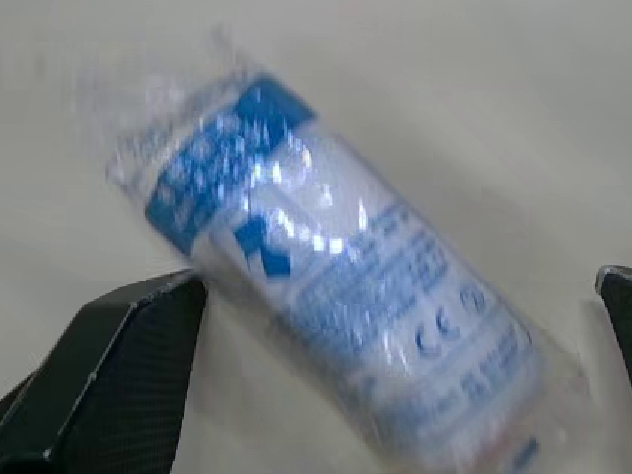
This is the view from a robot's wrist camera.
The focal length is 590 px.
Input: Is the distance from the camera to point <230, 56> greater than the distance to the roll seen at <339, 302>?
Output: Yes.
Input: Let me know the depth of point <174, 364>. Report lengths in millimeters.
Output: Point <174, 364> sits about 90 millimeters away.
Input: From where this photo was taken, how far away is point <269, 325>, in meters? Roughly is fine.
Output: It's roughly 0.09 meters from the lens.
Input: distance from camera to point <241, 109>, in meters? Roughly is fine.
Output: That's 0.09 meters.
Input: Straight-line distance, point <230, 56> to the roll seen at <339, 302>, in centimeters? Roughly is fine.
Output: Straight line: 5 centimeters.
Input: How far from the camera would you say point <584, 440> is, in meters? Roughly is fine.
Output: The camera is 0.09 meters from point <584, 440>.
